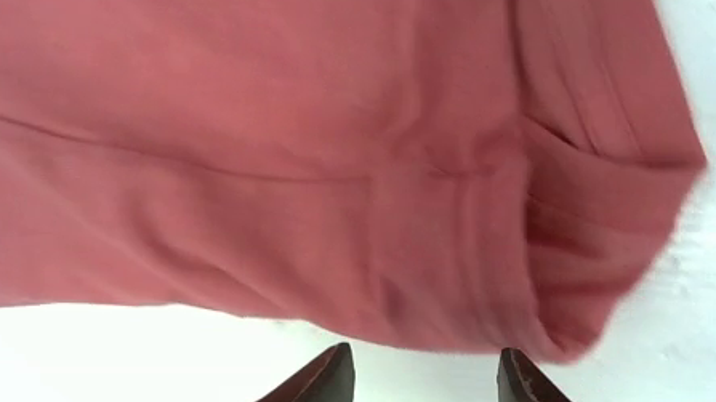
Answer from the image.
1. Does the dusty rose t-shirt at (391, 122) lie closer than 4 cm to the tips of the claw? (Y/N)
N
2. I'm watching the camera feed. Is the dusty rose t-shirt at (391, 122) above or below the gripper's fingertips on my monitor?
above
